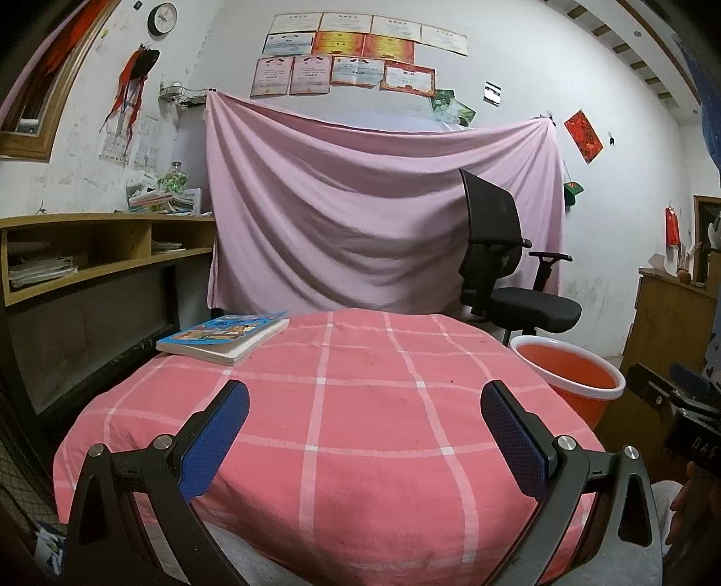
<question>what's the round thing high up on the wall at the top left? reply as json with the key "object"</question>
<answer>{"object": "clock"}</answer>
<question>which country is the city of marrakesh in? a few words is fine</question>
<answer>it's in morocco</answer>
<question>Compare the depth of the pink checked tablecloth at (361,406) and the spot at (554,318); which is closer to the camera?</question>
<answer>The pink checked tablecloth at (361,406)</answer>
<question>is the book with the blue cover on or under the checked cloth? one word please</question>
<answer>on</answer>
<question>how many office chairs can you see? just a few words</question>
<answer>one office chair</answer>
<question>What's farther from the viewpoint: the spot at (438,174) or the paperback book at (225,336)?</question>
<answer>The spot at (438,174)</answer>
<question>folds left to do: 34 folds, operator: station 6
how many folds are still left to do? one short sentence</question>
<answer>there are 34 folds left to do.</answer>
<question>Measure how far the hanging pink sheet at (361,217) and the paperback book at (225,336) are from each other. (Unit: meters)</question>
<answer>0.935 m</answer>
